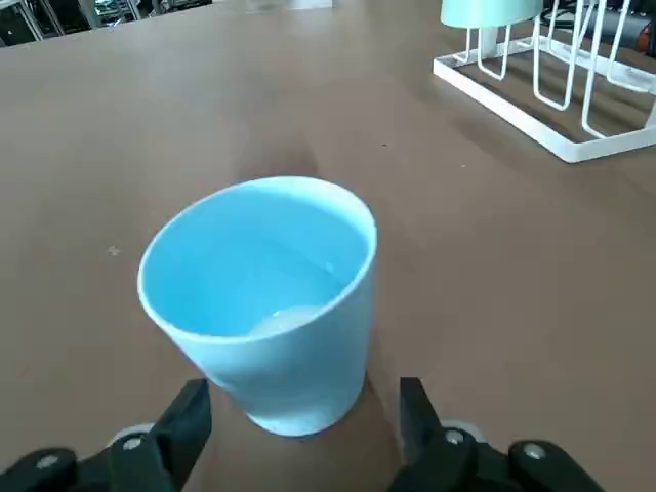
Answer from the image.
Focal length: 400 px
Prompt: how much further forward from the jaw tips to the blue ceramic cup
Response: 2.6 cm

Prompt: In the gripper's own coordinates, how far up or down is the blue ceramic cup from its approach axis?
Response: up by 3.8 cm

Prompt: The gripper needs to line up with the blue ceramic cup; what side-to-side move does that take?
Response: left by 2.4 cm

